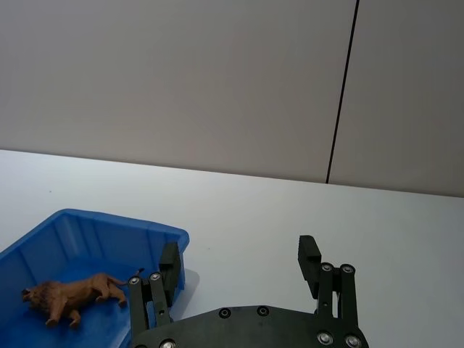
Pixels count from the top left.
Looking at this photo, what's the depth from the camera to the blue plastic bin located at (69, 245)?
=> 36.9 centimeters
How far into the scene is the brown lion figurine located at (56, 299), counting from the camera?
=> 28.7 centimeters
